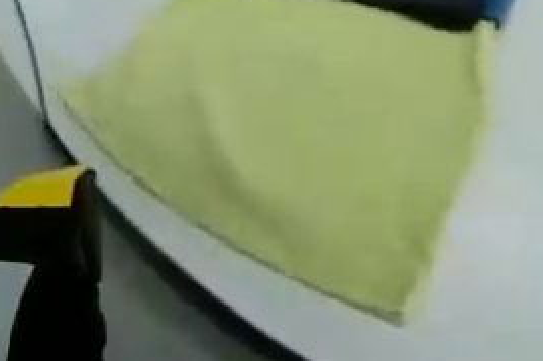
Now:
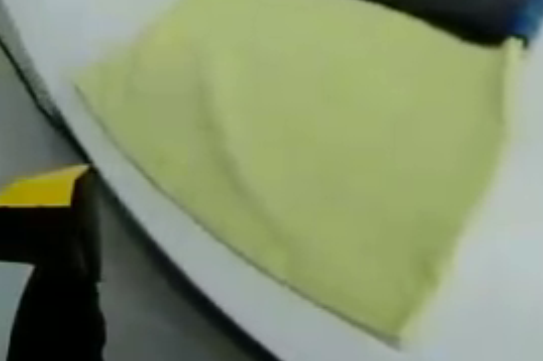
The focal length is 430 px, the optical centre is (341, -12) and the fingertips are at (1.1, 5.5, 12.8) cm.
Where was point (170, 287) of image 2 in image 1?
[169, 286]
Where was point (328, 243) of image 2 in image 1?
[321, 230]
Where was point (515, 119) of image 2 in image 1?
[492, 101]
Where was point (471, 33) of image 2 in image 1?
[442, 21]
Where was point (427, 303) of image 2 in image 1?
[422, 280]
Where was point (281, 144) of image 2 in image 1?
[269, 140]
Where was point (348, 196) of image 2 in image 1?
[336, 185]
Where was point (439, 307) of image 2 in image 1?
[434, 283]
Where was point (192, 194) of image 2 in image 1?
[186, 194]
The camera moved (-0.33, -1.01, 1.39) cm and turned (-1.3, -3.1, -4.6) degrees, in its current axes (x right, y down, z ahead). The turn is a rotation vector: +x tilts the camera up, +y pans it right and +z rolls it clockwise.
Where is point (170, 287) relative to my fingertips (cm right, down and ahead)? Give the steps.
Match in image 1: (169, 286)
Lens distortion: too large to triangulate
Depth: about 20.8 cm
Right of the camera: about -10.9 cm
Down from the camera: about 19.1 cm
Offset = (right, down, depth) - fingertips = (-10.9, 19.1, 20.8) - (1.1, 5.5, 12.8) = (-12.0, 13.6, 8.0) cm
Between the fingers? no
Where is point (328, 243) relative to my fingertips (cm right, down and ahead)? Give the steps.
Match in image 1: (321, 230)
Lens distortion: too large to triangulate
Depth: about 22.4 cm
Right of the camera: about -0.8 cm
Down from the camera: about 15.2 cm
Offset = (right, down, depth) - fingertips = (-0.8, 15.2, 22.4) - (1.1, 5.5, 12.8) = (-1.9, 9.7, 9.6) cm
Between the fingers? no
